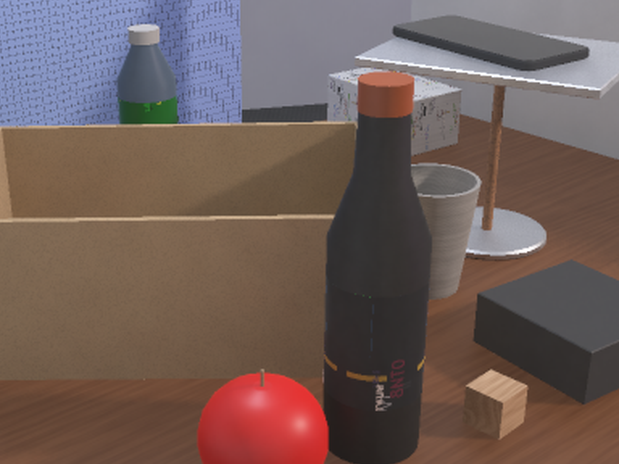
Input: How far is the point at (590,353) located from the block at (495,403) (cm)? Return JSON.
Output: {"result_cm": 7.6}
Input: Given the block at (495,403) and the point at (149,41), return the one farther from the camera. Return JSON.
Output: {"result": "point at (149,41)"}
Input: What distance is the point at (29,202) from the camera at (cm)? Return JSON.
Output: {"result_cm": 85.6}
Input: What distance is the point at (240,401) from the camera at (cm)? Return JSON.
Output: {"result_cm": 56.4}
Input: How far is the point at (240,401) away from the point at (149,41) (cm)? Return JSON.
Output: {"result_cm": 50.0}
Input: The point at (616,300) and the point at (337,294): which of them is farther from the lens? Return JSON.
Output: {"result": "point at (616,300)"}
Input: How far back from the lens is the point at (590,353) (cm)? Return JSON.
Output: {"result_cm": 67.3}
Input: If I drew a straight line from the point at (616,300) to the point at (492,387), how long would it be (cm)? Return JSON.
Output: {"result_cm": 13.8}
